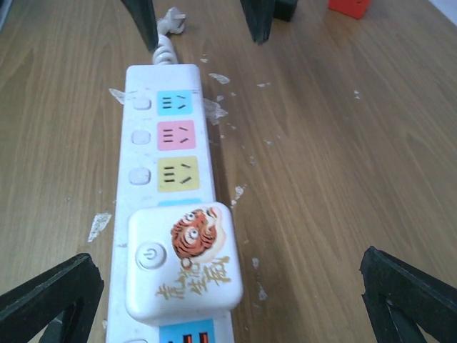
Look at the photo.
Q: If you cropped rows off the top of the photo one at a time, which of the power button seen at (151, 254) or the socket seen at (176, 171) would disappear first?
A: The socket
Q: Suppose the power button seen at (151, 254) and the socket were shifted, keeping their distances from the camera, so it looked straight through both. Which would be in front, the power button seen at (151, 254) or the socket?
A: The power button
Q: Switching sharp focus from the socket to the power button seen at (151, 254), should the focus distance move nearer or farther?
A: Nearer
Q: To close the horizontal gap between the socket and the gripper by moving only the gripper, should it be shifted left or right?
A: Left
